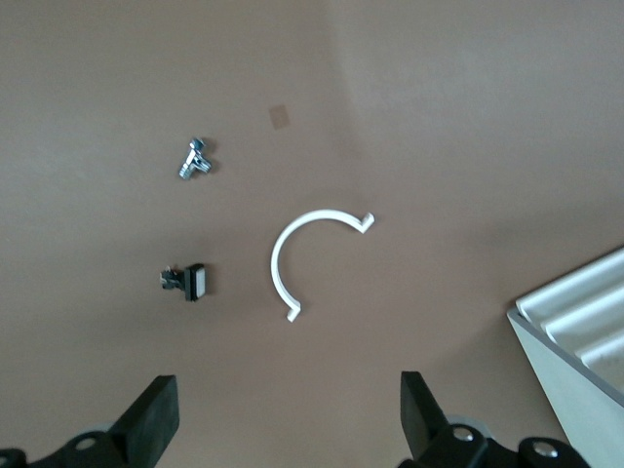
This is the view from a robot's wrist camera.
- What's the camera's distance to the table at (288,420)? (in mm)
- Somewhere near 627 mm.
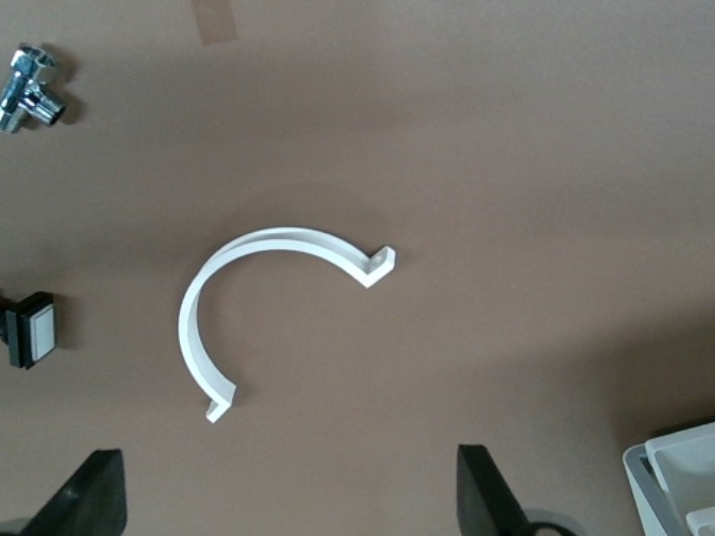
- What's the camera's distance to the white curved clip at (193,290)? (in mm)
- Somewhere near 398 mm.
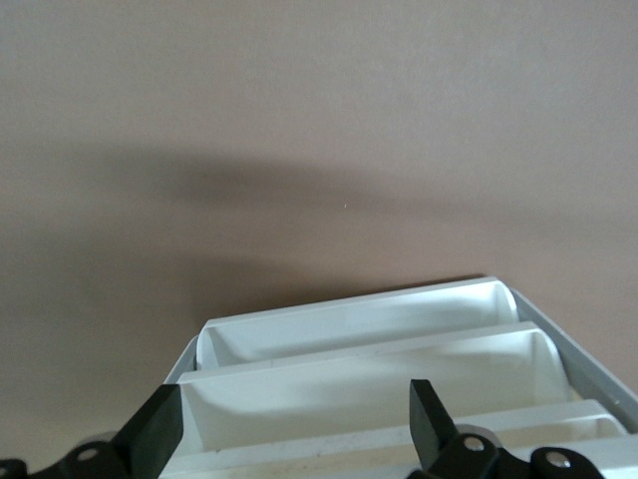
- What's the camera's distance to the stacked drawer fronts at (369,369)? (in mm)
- Somewhere near 265 mm.
